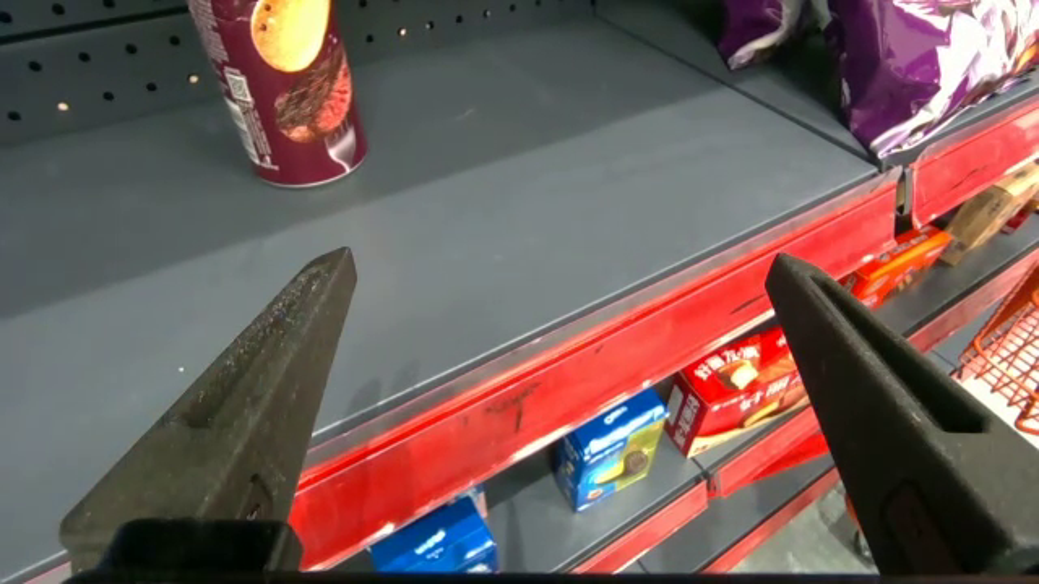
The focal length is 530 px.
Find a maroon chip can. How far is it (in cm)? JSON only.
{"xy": [271, 41], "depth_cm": 22.6}
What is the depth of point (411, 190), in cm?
27.7
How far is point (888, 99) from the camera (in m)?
0.325
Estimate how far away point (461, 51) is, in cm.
38.6
